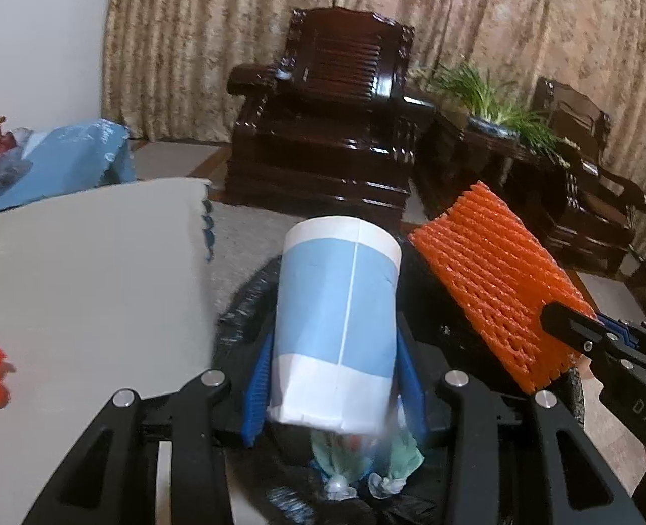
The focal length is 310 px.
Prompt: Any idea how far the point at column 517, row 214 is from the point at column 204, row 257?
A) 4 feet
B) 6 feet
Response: B) 6 feet

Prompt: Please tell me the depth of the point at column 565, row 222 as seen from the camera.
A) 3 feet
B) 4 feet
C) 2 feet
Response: B) 4 feet

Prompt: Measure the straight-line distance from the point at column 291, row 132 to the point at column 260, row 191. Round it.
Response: 1 foot.

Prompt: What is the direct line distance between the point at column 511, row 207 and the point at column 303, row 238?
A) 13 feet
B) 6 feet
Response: B) 6 feet

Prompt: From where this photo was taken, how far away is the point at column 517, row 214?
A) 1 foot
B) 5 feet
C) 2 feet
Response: B) 5 feet

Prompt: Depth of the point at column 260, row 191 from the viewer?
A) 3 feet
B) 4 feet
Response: B) 4 feet

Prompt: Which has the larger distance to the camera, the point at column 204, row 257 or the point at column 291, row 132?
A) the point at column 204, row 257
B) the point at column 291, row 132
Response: B) the point at column 291, row 132

